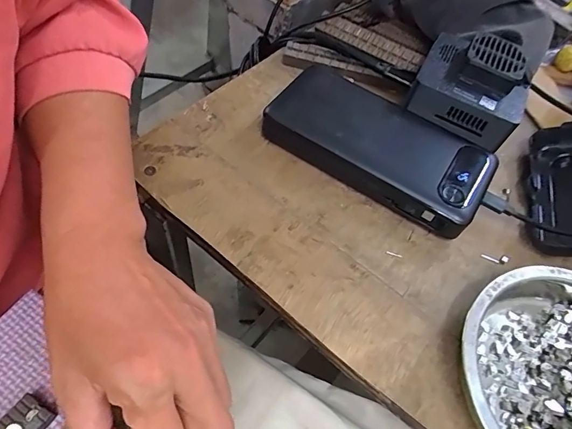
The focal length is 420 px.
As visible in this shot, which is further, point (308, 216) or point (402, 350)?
point (308, 216)

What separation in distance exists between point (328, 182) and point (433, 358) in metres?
0.128

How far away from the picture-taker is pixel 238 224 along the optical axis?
264mm

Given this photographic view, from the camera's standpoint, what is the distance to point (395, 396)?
21.8 centimetres

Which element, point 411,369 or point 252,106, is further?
point 252,106

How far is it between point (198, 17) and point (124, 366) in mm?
1549

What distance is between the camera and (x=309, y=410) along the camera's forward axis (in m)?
0.239

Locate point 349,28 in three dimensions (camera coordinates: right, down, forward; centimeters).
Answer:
(5.5, -16.1, 36.1)

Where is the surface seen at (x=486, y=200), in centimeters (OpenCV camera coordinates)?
(13.1, -0.9, 27.3)

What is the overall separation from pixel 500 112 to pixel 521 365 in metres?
0.159

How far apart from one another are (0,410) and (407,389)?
0.214 meters

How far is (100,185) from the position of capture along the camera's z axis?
22.2 centimetres

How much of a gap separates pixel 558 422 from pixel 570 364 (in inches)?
1.36

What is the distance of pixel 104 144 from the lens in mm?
234

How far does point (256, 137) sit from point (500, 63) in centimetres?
17.5

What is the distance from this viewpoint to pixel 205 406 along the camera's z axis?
19.0 centimetres

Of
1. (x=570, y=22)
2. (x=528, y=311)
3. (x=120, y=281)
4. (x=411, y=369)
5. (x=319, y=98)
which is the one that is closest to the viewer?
(x=120, y=281)

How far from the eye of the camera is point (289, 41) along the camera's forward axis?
13.81 inches

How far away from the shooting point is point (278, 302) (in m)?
0.239

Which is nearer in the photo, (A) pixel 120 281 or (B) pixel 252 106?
(A) pixel 120 281

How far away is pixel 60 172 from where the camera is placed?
218 millimetres

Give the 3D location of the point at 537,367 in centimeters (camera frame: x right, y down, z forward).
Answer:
(13.9, 8.5, 23.0)

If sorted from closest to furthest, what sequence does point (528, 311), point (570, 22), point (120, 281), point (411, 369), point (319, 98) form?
1. point (120, 281)
2. point (411, 369)
3. point (528, 311)
4. point (319, 98)
5. point (570, 22)
